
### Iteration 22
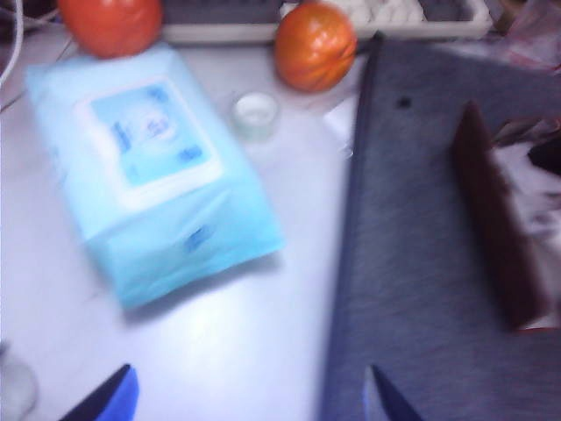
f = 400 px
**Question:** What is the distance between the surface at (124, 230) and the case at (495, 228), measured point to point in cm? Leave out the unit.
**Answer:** 25

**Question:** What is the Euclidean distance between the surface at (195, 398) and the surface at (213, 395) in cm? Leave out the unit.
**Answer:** 1

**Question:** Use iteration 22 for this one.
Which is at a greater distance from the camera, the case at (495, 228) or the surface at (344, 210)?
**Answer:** surface at (344, 210)

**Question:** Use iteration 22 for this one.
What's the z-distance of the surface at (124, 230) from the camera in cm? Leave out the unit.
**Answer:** 25


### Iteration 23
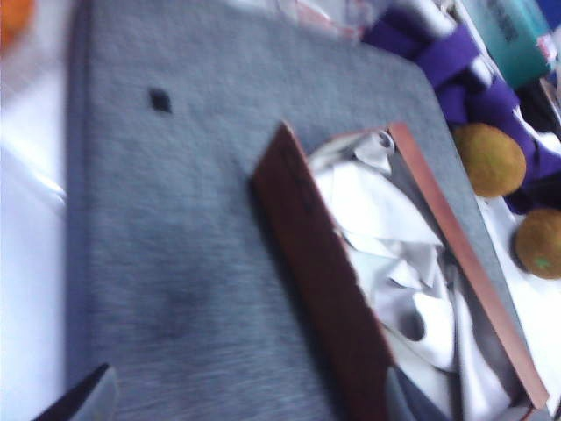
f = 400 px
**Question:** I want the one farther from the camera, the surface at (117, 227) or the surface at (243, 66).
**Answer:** surface at (243, 66)

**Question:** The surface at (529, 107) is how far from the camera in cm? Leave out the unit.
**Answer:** 42

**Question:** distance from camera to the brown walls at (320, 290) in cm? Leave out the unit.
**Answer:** 18

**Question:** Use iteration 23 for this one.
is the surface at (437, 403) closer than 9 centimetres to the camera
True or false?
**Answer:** false

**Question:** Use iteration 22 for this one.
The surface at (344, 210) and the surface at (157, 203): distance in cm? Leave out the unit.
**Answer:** 15

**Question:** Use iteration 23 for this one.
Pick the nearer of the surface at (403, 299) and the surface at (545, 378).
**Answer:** surface at (403, 299)

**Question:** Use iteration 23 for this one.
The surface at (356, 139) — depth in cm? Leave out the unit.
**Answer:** 21

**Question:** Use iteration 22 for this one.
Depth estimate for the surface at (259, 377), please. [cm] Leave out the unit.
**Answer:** 26

